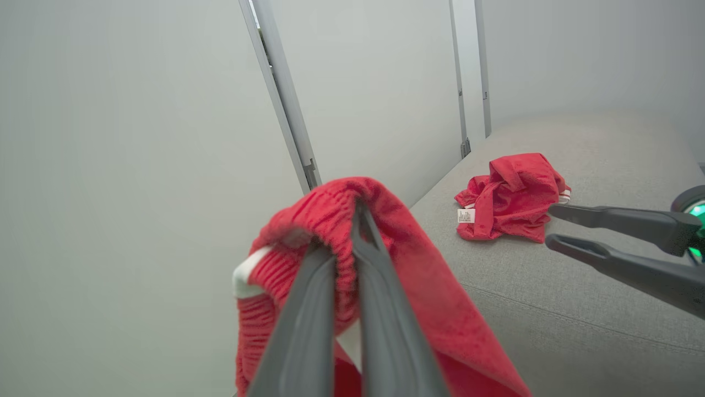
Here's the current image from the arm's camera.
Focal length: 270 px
Find the distance between the point at (522, 100) and the point at (180, 258). In inches, please. 61 in
Tell me if the point at (522, 100) is nearer to the camera than 30 in. No
Is the point at (147, 158) in excess of 40 in from the lens? No
